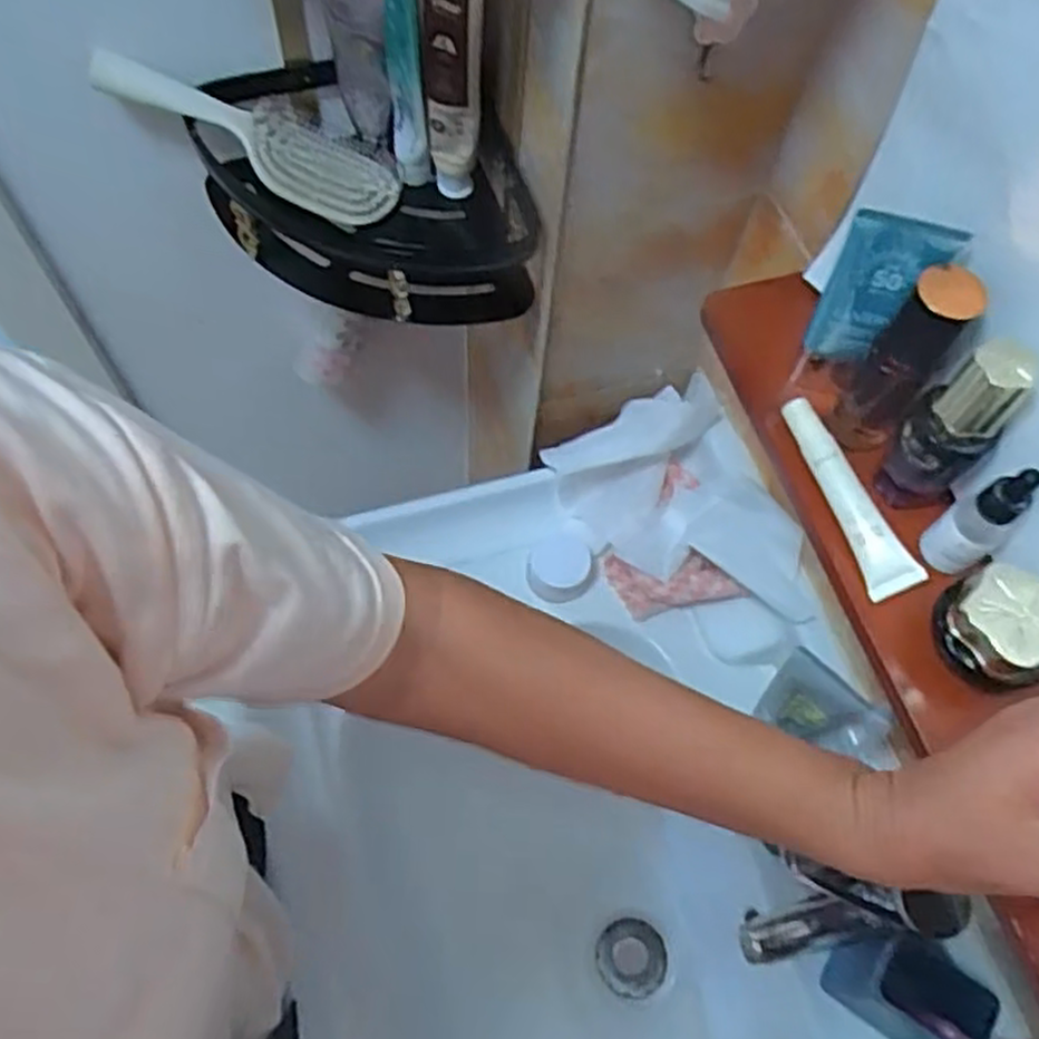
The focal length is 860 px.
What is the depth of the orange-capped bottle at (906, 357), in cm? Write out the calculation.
Edge pixels: (972, 272), (838, 442)
True size across the view ≈ 11.5 cm
Apparent size = sqrt((972 - 838)^2 + (442 - 272)^2) = 216 px
Distance from the camera = focal length * true size / apparent size = 860 * 11.5 / 216 = 45.8 cm
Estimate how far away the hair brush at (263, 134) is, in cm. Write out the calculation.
Edge pixels: (90, 55), (395, 207)
True size across the view ≈ 24.9 cm
Apparent size = sqrt((395 - 90)^2 + (207 - 55)^2) = 341 px
Distance from the camera = focal length * true size / apparent size = 860 * 24.9 / 341 = 62.8 cm
